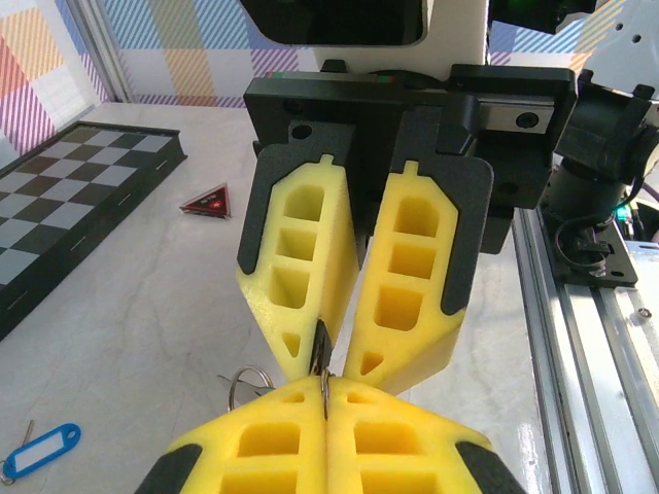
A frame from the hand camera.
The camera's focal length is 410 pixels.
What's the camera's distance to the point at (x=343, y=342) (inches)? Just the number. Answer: 13.5
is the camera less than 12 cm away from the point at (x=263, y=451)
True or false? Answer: true
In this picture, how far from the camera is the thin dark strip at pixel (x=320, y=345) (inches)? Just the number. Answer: 4.2
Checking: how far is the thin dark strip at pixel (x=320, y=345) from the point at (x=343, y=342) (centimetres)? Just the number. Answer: 24.2
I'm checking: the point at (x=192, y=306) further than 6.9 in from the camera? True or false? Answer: true
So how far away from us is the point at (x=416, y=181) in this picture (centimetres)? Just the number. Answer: 10.4
